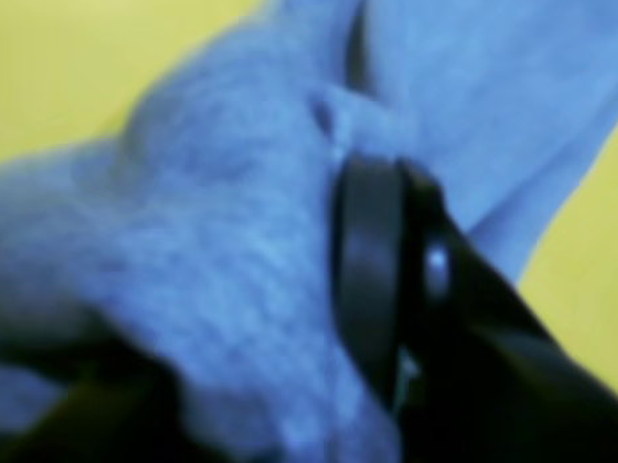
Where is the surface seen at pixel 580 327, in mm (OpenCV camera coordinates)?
(121, 43, 318)

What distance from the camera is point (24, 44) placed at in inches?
12.22

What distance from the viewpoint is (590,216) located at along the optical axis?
330mm

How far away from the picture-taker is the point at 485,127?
0.312 m

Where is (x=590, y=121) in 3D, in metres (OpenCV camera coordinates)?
(0.132, -0.051, 0.334)

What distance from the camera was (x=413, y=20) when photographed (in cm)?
31.7

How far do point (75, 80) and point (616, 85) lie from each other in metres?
0.247

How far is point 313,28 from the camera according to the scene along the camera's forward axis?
1.050 feet

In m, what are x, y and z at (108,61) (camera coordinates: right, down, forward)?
(-0.085, -0.072, 0.314)

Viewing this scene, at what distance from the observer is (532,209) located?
1.045 ft

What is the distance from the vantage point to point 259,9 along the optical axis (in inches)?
12.97

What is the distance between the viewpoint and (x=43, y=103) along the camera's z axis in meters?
0.306

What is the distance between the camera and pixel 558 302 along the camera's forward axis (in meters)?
0.319

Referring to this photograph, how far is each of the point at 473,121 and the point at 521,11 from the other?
0.211ft
